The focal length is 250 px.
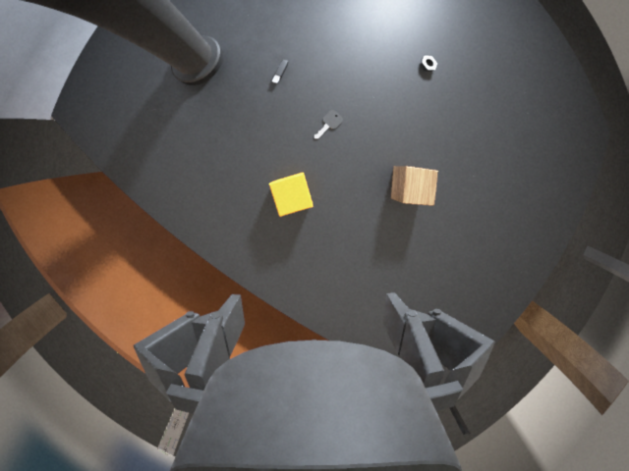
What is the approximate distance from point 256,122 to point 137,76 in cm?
26.9

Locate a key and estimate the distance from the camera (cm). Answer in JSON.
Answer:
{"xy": [330, 122], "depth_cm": 34.6}

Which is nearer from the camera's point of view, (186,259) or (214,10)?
(214,10)

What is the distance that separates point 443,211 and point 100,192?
0.950 metres

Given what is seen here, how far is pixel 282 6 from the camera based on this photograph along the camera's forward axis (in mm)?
284

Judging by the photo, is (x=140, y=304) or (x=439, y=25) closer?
(x=439, y=25)

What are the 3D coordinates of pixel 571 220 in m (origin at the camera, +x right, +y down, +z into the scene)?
(0.720, -0.043, 0.414)

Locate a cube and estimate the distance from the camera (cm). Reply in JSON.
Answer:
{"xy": [291, 194], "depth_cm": 33.0}

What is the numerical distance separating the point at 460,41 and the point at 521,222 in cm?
39.9

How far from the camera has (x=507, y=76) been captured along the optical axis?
12.53 inches

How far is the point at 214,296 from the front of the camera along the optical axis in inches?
25.62

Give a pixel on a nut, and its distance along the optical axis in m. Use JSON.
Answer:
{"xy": [426, 66], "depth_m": 0.310}

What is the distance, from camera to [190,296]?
0.577 metres

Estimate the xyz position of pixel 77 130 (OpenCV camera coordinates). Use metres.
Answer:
(-0.508, -0.226, 0.312)

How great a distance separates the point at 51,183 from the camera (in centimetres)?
40.4

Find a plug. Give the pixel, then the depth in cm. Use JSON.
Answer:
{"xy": [280, 71], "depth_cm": 31.2}

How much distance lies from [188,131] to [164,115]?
61mm

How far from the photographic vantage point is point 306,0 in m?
0.281

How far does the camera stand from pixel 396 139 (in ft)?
1.177

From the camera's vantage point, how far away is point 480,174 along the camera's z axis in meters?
0.377

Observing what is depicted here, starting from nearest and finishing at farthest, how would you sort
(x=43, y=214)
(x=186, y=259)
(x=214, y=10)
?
(x=214, y=10), (x=43, y=214), (x=186, y=259)
